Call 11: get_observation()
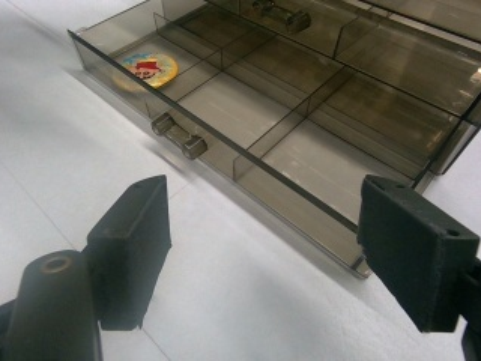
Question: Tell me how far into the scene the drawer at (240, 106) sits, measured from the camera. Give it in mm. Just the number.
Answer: 215

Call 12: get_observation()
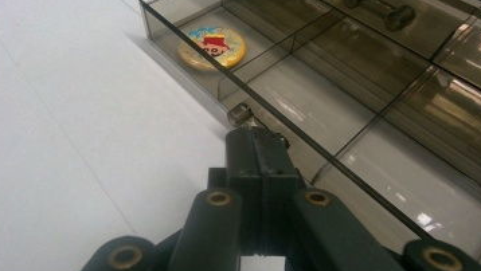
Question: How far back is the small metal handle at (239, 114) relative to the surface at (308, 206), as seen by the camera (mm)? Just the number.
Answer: 83

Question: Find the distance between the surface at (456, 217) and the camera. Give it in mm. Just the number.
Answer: 150

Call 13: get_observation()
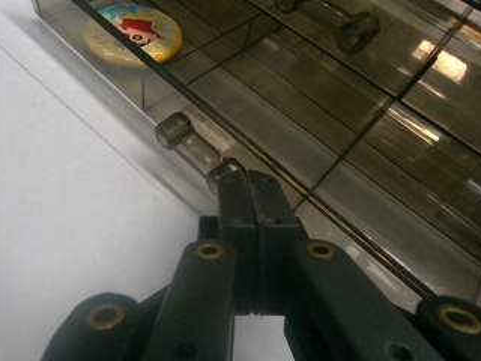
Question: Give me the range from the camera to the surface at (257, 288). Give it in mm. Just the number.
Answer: 74

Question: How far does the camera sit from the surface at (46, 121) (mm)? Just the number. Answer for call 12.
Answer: 160

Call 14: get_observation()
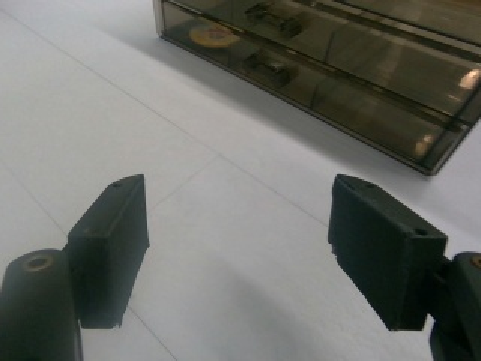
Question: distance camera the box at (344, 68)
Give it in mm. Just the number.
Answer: 189

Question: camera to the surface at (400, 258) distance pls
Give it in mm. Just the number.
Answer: 73

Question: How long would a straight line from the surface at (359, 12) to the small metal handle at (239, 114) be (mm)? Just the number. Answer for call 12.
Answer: 89

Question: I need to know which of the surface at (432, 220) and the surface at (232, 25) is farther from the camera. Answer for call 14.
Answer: surface at (232, 25)

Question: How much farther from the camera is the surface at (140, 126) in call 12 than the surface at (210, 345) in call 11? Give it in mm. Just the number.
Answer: 34

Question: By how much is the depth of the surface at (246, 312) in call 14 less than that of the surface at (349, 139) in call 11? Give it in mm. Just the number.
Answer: 58

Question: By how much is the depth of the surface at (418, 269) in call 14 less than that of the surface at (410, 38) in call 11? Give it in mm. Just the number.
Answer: 80

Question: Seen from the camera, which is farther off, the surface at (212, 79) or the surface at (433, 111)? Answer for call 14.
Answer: surface at (212, 79)

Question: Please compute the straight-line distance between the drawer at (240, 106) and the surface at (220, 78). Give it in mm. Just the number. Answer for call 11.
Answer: 32

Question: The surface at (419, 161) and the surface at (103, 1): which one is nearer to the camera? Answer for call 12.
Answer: surface at (419, 161)

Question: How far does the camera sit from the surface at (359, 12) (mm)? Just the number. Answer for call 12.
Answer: 164

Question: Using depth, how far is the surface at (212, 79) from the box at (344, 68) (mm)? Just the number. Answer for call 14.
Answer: 97

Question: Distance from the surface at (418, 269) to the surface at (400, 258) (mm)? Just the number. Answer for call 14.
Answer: 4

